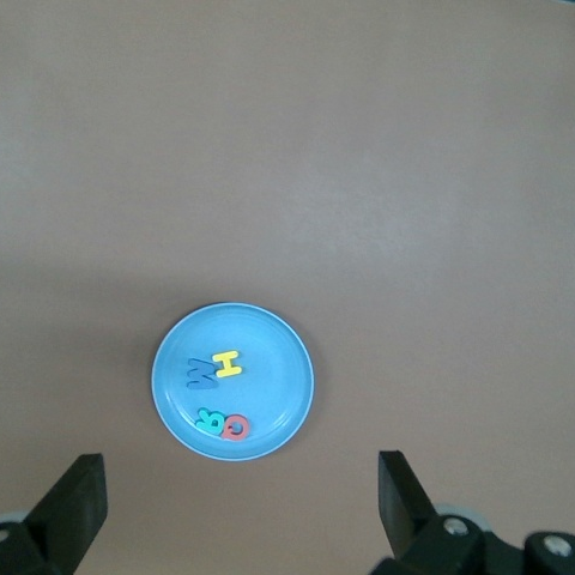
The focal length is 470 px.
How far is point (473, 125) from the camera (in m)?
0.560
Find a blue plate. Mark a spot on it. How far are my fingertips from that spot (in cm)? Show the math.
Where the fingertips would meet: at (242, 458), depth ≈ 16.4 cm
Blue plate: at (231, 377), depth ≈ 58.3 cm
Ahead = object depth − fingertip depth = 58.3 − 16.4 = 41.9 cm
Right of the fingertips ≈ -4.1 cm
Down from the fingertips ≈ 5.1 cm
Total distance = √(ahead² + right² + down²) = √(41.9² + (-4.1)² + 5.1²) = 42.4 cm
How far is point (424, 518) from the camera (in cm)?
11.2
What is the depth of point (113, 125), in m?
0.562
